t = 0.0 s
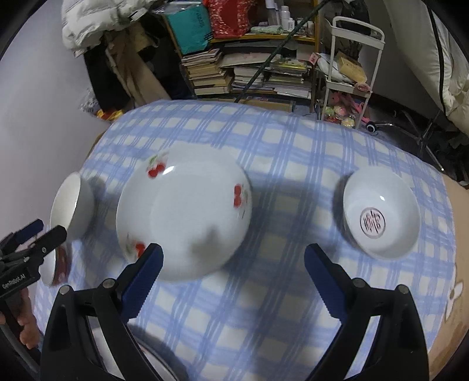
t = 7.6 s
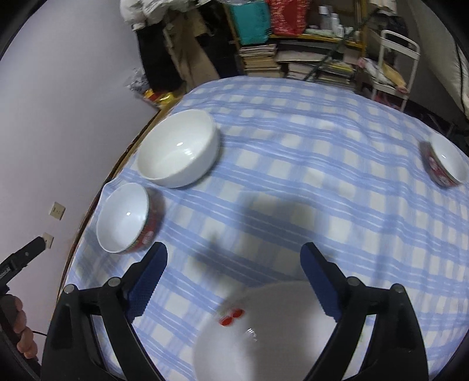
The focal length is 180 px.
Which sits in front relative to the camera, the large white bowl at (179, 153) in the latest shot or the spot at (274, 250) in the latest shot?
spot at (274, 250) in the latest shot
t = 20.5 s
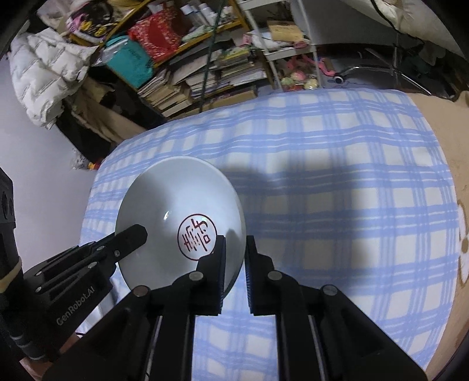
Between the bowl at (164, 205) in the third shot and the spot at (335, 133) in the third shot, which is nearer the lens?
bowl at (164, 205) in the third shot
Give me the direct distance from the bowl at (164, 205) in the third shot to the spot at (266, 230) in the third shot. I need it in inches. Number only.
4.3
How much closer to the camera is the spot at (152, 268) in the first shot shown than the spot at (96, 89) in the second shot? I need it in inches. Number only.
23.0
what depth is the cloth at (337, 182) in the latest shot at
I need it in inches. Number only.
6.8
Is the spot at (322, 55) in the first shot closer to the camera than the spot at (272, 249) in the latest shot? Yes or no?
No.
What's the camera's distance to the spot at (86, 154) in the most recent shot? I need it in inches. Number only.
33.2
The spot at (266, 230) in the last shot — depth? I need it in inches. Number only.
7.6
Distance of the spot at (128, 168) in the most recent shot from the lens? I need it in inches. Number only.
14.5
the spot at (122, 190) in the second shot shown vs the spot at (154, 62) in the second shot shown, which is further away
spot at (154, 62) in the second shot shown
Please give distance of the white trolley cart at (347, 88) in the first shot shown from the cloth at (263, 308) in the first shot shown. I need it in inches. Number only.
29.4
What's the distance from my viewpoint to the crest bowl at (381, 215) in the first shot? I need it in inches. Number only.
7.1
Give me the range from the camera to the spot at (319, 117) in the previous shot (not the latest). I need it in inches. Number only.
10.8
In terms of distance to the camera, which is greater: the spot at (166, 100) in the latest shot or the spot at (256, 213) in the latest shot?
spot at (166, 100) in the latest shot
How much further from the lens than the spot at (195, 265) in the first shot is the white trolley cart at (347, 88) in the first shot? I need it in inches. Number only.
11.8
